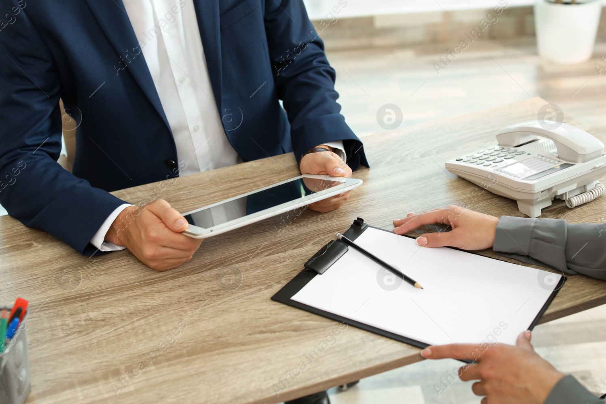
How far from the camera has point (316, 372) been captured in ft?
2.63

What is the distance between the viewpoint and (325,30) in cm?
450

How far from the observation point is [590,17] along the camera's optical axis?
3725mm

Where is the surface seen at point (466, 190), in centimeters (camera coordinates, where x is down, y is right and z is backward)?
(-3, 39, -121)

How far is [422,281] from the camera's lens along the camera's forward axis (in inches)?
37.5

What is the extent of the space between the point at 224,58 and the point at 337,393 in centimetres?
118

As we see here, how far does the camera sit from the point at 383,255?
3.36 ft

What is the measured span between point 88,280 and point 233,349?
1.28ft

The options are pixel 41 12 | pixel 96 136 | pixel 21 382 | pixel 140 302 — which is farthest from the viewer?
pixel 96 136

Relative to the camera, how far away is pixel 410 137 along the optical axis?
1444mm

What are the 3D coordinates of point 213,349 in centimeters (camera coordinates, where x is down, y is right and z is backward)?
(25, -15, -86)

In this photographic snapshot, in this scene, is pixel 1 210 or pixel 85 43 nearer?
pixel 85 43

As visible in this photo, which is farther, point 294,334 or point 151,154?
point 151,154

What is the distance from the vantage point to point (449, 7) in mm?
4511

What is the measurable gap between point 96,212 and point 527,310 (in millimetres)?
899

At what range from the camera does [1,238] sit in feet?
3.96

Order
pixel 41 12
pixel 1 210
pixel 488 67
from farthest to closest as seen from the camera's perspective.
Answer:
pixel 488 67 → pixel 1 210 → pixel 41 12

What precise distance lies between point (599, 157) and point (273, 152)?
98cm

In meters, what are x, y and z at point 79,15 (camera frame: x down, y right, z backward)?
(-0.48, -0.58, -1.33)

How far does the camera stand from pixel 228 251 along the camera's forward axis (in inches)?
43.4

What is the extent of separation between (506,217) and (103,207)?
866 mm

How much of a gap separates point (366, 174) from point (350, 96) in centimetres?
270
